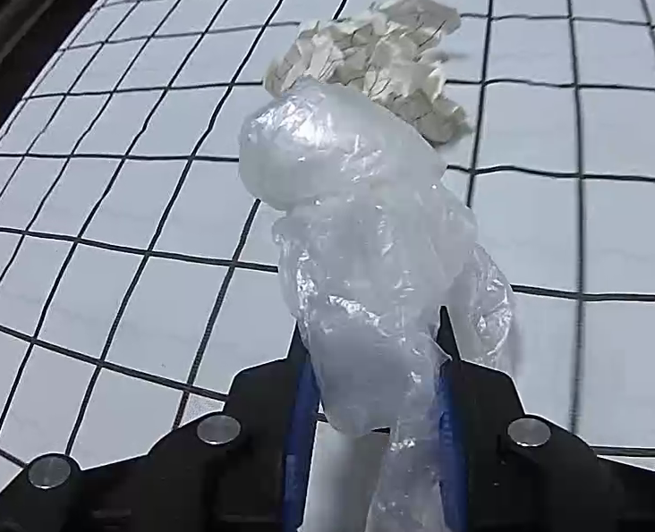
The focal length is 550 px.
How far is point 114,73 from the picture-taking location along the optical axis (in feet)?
0.929

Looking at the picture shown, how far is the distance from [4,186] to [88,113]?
0.061 meters

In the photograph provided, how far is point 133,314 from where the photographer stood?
191 mm

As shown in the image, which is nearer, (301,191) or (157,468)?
(157,468)

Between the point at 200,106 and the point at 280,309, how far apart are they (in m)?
0.119

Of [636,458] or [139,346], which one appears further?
[139,346]

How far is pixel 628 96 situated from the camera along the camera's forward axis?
0.186 meters

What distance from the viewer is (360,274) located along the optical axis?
11.5cm

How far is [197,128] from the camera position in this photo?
0.777 feet

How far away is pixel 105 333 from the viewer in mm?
190

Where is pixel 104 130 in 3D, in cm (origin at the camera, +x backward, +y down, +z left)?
(-25.7, -6.6, 11.4)

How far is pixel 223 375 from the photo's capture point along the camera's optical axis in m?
0.170

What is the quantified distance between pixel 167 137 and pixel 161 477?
7.74 inches

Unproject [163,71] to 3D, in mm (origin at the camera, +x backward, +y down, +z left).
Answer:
(-271, -101, 89)

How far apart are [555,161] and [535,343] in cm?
6.9

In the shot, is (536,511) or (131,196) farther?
(131,196)

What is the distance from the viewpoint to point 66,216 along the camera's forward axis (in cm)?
22.9
